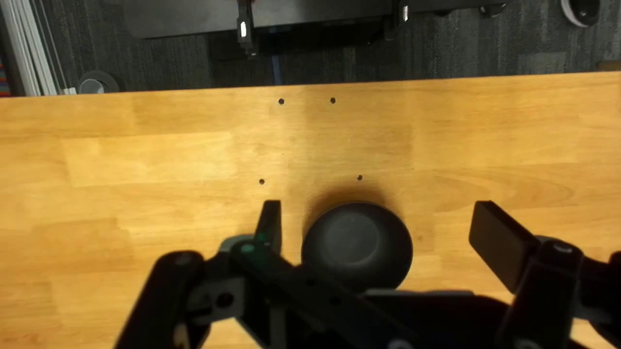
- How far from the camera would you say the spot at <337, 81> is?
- Approximately 1378 mm.
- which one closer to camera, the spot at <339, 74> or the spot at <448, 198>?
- The spot at <448, 198>, I think.
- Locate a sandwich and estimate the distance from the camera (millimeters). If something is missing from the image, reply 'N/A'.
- N/A
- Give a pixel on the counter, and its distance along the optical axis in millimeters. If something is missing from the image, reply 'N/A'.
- <184, 160>, 570 mm
